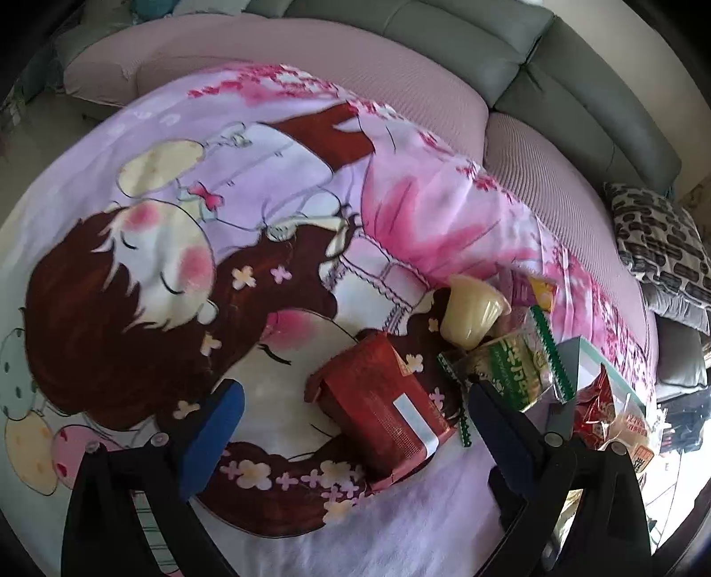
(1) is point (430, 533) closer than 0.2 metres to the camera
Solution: Yes.
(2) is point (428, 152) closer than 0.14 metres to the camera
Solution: No.
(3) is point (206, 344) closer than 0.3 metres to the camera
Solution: Yes.
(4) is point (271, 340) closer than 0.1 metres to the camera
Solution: No.
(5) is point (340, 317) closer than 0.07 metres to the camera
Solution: No.
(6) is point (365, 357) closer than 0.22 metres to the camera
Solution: Yes.
